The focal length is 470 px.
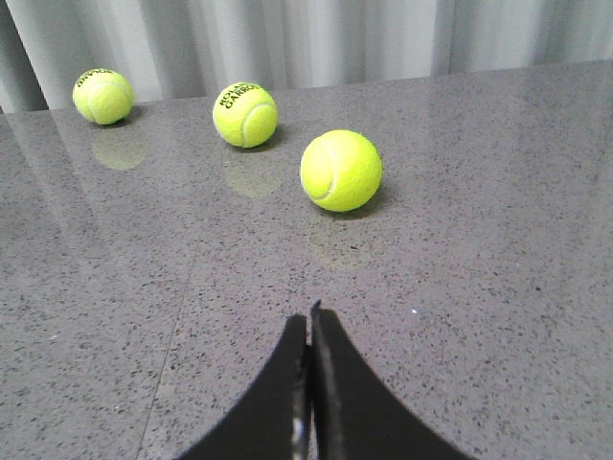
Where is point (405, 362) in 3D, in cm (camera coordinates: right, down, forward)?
(5.8, 8.2, 26.9)

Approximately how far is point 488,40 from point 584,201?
1.186 feet

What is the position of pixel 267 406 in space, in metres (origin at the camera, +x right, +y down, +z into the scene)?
(-0.006, 0.030, 0.075)

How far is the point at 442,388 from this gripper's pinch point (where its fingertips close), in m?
0.166

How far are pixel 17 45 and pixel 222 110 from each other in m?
0.376

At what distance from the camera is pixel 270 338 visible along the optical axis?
291mm

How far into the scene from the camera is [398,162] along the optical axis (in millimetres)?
459

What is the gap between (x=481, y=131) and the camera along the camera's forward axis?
0.499 metres

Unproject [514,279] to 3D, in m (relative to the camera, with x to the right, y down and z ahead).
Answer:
(0.141, 0.040, 0.317)

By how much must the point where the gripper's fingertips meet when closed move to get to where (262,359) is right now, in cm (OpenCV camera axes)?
(-2.7, 5.1, 16.2)

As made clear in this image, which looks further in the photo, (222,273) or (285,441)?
(222,273)

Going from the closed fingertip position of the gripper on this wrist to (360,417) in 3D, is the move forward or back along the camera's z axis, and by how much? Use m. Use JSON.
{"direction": "back", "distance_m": 0.046}

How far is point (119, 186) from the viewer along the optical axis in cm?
46.5

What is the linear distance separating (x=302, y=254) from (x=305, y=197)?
0.261 ft

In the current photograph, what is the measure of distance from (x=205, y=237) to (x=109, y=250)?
0.076m

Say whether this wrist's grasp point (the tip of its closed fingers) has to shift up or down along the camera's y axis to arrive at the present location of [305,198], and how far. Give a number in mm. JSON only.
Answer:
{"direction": "up", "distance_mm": 50}

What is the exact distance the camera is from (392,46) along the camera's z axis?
0.655 metres

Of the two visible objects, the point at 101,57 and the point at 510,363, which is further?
the point at 101,57

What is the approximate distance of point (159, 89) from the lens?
0.657m

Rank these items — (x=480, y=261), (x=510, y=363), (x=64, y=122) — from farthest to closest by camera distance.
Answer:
(x=64, y=122) → (x=480, y=261) → (x=510, y=363)

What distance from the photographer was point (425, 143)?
1.595ft

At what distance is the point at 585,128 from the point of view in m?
0.485

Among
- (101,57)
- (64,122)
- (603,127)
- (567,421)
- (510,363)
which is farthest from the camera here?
(101,57)

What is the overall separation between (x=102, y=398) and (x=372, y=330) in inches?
6.27

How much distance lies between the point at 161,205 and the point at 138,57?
0.997 ft

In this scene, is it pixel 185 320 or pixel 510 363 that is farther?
pixel 185 320

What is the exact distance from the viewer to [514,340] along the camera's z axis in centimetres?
27.6
